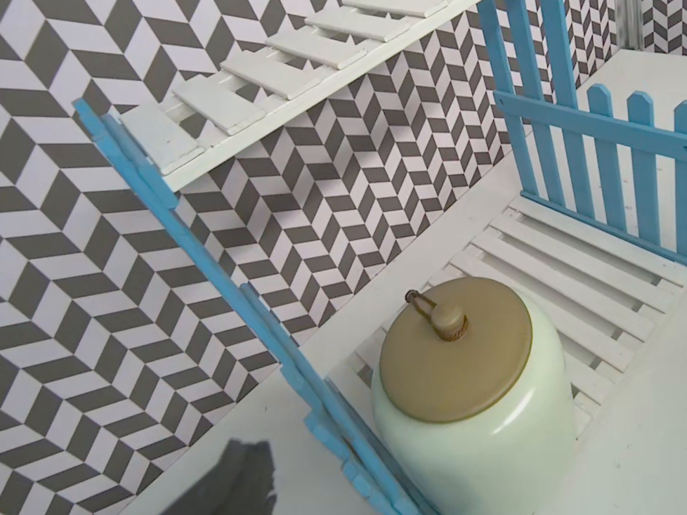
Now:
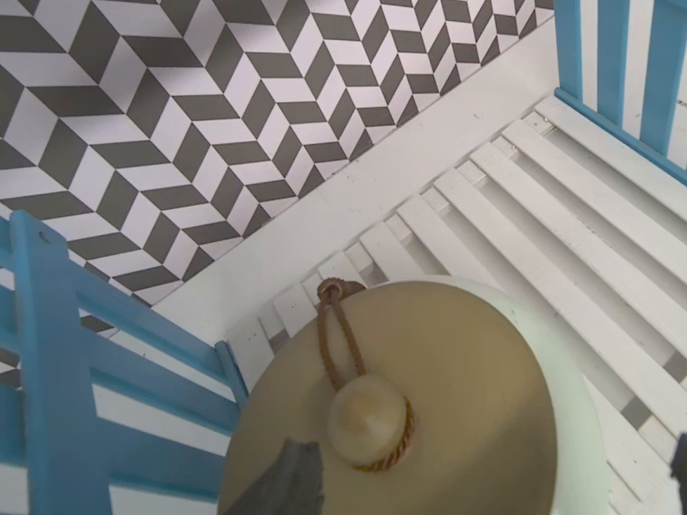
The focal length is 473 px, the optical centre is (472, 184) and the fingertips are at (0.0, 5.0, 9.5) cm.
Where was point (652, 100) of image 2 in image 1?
[577, 186]
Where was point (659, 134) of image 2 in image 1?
[587, 206]
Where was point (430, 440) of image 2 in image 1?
[468, 329]
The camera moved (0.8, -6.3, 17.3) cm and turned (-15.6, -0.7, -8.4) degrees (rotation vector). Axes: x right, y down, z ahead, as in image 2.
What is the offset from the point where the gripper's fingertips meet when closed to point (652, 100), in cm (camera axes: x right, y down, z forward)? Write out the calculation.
Match in image 1: (577, 186)
Lens distortion: small
Corrected for the turn = (577, 186) rotated by (15.6, 0.7, 8.4) degrees = (595, 71)
Shift in x = 595 − 652 = -57 px
Pixels from centre = 595 − 472 = 123 px
Depth = (focal length × move right − pixels from centre × move ahead) / shift = (473 × 0.8 − 123 × 17.3) / (-57) = (378.4 − 2127.9) / (-57) = -1749.5 / (-57) = 30.7 cm
Right of the camera ≈ 11.7 cm
Down from the camera ≈ -5.2 cm
From the fingertips = (right, down, depth) − fingertips = (11.7, -5.2, 30.7) − (0.0, 5.0, 9.5) = (11.7, -10.2, 21.2) cm
Between the fingers? no
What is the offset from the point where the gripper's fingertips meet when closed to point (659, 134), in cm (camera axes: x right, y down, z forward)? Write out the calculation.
Match in image 1: (587, 206)
Lens distortion: small
Corrected for the turn = (587, 206) rotated by (15.6, 0.7, 8.4) degrees = (601, 93)
Shift in x = 601 − 659 = -58 px
Pixels from centre = 601 − 472 = 129 px
Depth = (focal length × move right − pixels from centre × move ahead) / shift = (473 × 0.8 − 129 × 17.3) / (-58) = (378.4 − 2231.7) / (-58) = -1853.3 / (-58) = 32.0 cm
Right of the camera ≈ 12.6 cm
Down from the camera ≈ -3.2 cm
From the fingertips = (right, down, depth) − fingertips = (12.6, -3.2, 32.0) − (0.0, 5.0, 9.5) = (12.6, -8.2, 22.5) cm
Between the fingers? no
